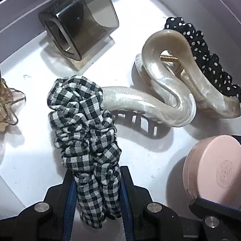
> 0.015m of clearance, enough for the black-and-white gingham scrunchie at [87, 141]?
No.
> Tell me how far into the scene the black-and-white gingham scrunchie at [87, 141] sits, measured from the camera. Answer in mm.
Roughly 104mm.
